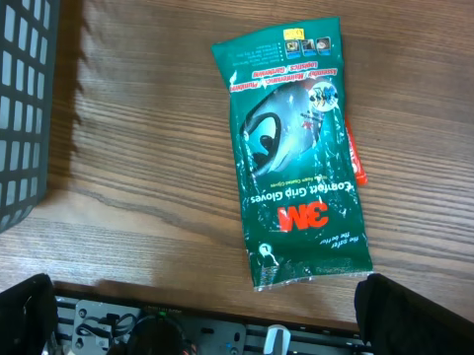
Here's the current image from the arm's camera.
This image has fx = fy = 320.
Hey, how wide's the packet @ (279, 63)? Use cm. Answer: I'd say 12.9 centimeters.
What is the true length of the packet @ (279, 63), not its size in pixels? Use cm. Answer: I make the packet @ (279, 63) about 28.4 centimeters.
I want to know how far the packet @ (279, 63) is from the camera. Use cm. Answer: Its depth is about 34.0 centimeters.
